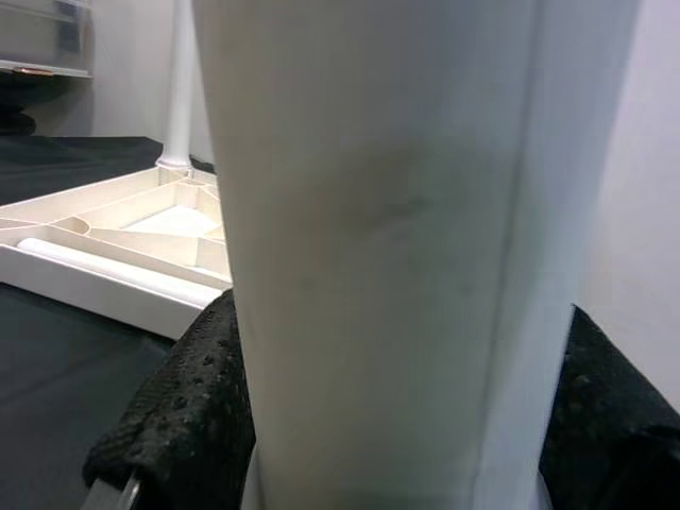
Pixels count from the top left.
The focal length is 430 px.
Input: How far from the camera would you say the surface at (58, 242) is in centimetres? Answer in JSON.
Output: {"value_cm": 37.2}
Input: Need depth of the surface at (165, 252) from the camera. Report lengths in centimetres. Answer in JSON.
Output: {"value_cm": 41.3}
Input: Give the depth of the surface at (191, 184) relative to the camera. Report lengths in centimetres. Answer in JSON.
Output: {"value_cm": 61.3}
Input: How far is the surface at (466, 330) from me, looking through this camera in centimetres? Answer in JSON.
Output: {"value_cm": 5.9}
